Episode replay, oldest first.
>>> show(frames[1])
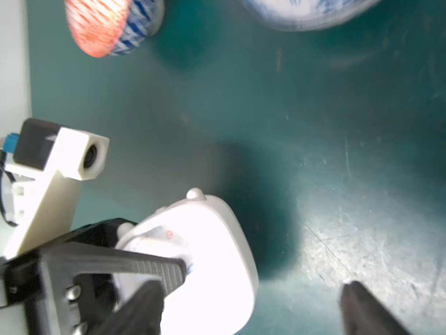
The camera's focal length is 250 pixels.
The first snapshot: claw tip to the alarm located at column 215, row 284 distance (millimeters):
68
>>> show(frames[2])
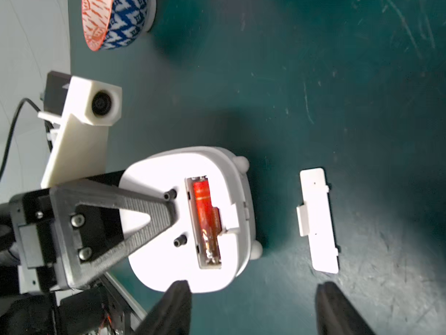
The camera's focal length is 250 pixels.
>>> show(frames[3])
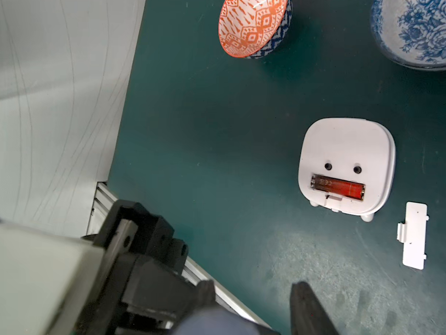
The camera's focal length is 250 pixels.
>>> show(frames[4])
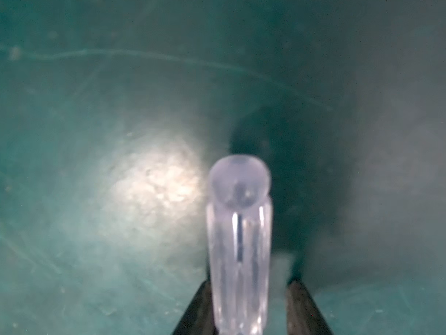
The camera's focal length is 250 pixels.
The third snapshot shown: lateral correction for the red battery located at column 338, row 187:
right
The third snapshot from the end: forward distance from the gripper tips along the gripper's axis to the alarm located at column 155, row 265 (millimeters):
59
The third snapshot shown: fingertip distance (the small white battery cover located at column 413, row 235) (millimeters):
220
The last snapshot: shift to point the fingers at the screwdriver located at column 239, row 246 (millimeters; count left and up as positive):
[2, 26]
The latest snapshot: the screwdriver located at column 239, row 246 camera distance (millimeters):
83
